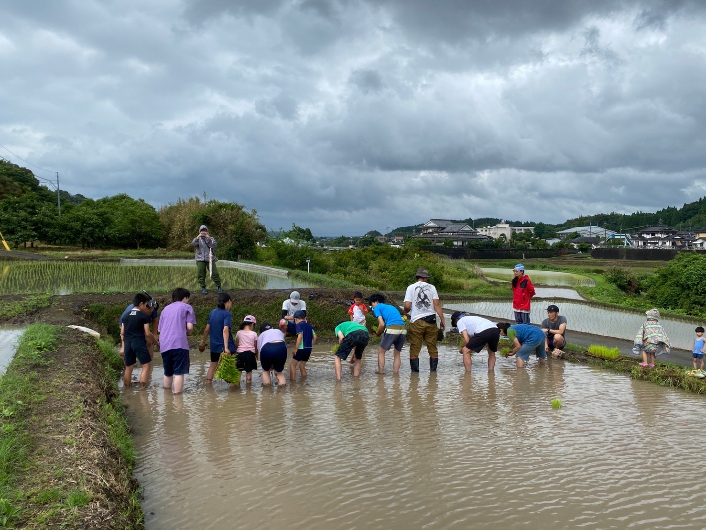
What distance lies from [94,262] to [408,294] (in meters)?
23.5

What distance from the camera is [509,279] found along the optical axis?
3662 centimetres

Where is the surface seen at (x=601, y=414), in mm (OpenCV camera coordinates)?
(3291, 1976, 6893)

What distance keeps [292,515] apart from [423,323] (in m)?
5.38

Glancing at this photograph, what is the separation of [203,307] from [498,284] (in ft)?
72.9

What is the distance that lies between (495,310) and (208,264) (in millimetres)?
10083

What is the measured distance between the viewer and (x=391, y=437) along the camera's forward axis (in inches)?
232

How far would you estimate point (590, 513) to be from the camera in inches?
166

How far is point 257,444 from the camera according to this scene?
18.6ft

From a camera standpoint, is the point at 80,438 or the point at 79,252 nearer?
the point at 80,438

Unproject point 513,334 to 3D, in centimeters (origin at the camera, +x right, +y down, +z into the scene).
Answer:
(292, 126, 948)

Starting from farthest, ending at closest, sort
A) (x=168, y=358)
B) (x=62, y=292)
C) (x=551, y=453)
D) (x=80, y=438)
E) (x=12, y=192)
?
(x=12, y=192), (x=62, y=292), (x=168, y=358), (x=551, y=453), (x=80, y=438)

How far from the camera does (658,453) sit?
5.53 metres

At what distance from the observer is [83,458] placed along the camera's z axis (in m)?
4.17

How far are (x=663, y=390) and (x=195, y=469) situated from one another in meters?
7.26

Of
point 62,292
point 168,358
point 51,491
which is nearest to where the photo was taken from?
point 51,491

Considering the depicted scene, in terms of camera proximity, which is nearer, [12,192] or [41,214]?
[41,214]

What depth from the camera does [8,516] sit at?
10.5 feet

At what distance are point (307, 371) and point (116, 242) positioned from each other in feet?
129

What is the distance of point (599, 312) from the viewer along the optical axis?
58.7 feet

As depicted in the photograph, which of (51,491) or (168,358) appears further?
(168,358)

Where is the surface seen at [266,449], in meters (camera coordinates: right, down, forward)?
(-0.91, 1.96, 5.52)

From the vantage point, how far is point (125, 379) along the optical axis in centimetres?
820
